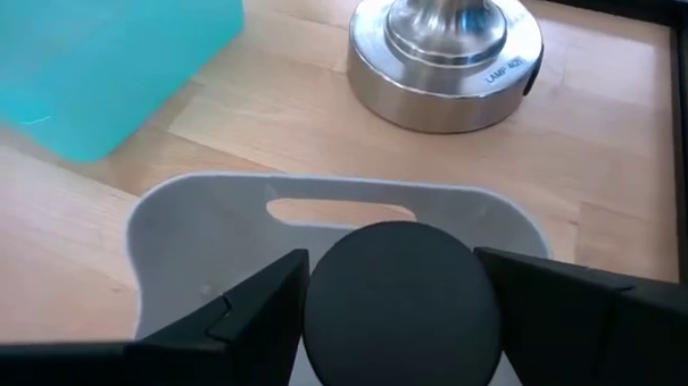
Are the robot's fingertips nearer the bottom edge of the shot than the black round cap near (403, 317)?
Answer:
no
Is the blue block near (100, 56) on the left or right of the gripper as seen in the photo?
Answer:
left
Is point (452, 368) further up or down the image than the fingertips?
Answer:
down
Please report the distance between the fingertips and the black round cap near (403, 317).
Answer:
~3.1 cm
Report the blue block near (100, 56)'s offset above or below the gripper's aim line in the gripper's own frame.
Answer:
6.1 cm up
